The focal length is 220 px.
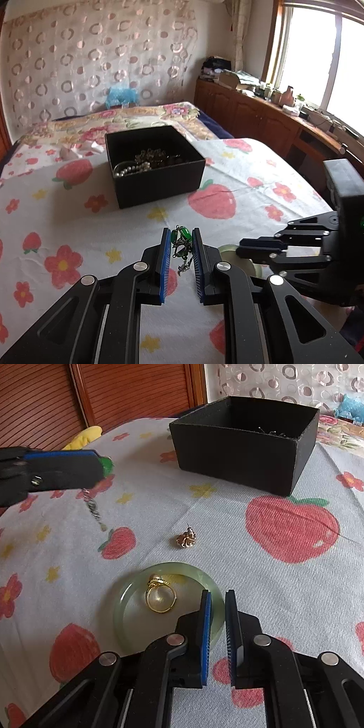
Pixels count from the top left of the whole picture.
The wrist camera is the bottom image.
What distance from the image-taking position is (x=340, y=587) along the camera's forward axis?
4.39 inches

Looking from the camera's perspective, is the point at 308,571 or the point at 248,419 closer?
the point at 308,571

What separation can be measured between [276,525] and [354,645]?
0.105 m

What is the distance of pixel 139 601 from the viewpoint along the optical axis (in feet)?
0.460

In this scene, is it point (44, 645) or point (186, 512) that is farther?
point (186, 512)

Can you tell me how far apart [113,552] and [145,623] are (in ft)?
0.230

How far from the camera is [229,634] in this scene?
3.25 inches

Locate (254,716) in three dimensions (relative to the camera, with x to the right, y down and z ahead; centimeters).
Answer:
(3.2, 8.7, 8.1)

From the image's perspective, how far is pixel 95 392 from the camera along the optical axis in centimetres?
70.5

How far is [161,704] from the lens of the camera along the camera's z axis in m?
0.051

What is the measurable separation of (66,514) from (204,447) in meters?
0.171

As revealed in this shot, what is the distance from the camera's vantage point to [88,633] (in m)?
0.132

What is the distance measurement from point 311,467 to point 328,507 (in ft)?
0.232

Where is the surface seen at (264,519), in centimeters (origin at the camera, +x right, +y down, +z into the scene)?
(6.5, -2.1, 16.2)

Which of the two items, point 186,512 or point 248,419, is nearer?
point 186,512

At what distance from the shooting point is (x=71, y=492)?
10.41 inches

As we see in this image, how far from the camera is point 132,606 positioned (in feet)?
0.457
